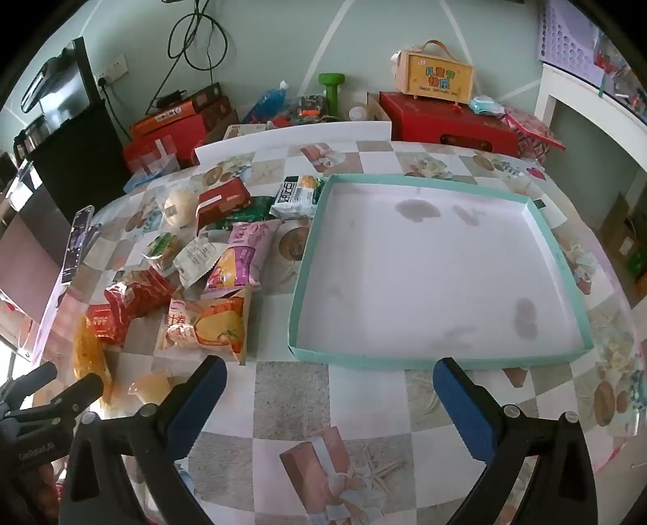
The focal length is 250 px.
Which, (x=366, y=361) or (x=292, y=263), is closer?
(x=366, y=361)

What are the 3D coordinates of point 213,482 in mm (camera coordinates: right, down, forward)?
(-93, 161, 139)

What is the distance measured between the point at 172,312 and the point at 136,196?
397 millimetres

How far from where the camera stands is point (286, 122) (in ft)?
1.680

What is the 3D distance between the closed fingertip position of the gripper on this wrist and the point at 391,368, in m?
0.073

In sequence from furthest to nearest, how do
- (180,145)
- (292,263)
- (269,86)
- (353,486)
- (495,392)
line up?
(269,86), (180,145), (292,263), (495,392), (353,486)

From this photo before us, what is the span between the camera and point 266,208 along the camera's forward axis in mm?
286

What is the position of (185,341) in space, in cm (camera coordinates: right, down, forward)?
(-12.2, 4.8, 18.5)

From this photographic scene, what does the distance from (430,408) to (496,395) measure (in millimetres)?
62

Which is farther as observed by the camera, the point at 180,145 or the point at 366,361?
the point at 180,145

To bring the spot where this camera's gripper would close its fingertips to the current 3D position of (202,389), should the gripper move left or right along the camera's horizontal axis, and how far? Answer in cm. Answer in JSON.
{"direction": "left", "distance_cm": 4.8}

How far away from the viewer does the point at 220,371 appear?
0.095 m

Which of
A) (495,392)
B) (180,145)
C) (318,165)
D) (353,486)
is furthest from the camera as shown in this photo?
(180,145)

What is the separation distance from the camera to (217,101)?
51.1 cm

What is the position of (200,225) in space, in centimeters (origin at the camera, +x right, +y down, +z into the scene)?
(-15.1, -7.2, 26.3)

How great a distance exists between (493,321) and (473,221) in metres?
0.141

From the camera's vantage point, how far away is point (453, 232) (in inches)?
10.29

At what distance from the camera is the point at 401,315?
0.689ft

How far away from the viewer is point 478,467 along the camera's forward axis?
12.9cm

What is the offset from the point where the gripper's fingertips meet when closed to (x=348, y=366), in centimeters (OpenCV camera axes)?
(1.5, 2.6, 5.6)

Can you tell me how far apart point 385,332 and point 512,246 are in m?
0.199

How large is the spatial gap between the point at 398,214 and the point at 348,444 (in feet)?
0.818

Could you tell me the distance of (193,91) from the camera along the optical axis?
1.511ft

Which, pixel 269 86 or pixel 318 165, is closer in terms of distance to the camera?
pixel 318 165

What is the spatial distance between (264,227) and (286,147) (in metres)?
0.244

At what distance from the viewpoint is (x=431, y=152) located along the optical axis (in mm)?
369

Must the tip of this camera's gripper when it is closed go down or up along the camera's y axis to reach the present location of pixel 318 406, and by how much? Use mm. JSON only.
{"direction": "down", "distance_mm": 58}
